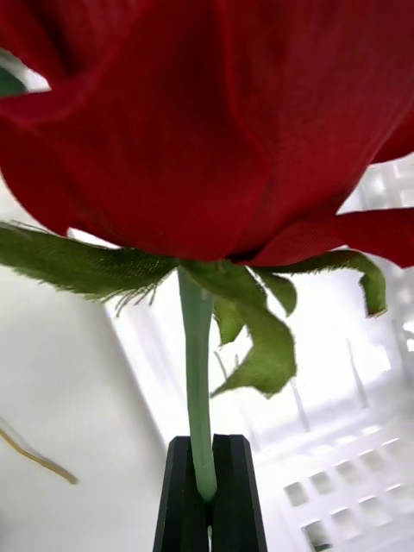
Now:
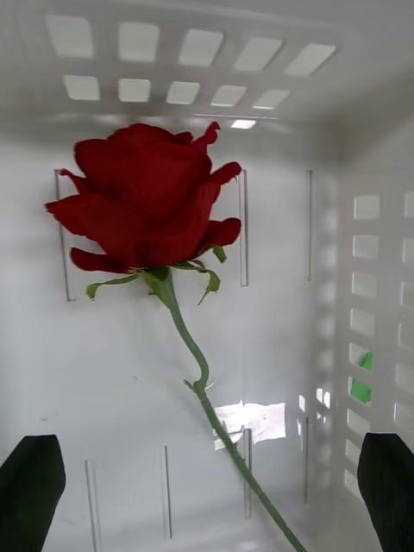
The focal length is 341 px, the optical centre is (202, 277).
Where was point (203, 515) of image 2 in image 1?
[328, 410]
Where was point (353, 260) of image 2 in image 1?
[398, 182]
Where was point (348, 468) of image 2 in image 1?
out of view
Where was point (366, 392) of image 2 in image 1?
out of view
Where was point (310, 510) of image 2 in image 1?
out of view
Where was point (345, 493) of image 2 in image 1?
out of view
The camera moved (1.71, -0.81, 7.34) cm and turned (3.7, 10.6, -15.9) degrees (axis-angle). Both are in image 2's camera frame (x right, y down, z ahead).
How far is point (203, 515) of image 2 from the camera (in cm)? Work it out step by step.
Match in image 1: (328, 410)
Lens distortion: small
Without the rotation = (328, 410) rotated by (-3.7, -10.6, 15.9) degrees = (221, 451)
Disparity in y = 451 - 515 = -64 px
Pixels from centre = 451 - 277 = 174 px
Depth = (focal length * move down - pixels from centre * move ahead) / disparity = (341 * (-0.81) - 174 * 7.34) / (-64) = (-276.21 - 1277.16) / (-64) = -1553.37 / (-64) = 24.3 cm
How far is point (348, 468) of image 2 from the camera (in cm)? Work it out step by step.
Match in image 1: out of view, so can't triangulate
Depth: about 24.8 cm
